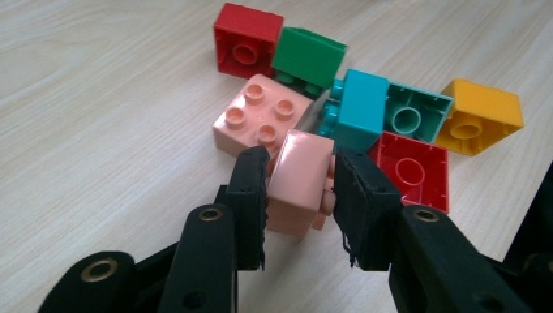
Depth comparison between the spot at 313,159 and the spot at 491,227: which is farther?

The spot at 491,227

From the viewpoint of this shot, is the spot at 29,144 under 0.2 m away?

Yes

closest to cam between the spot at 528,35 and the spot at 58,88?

The spot at 58,88

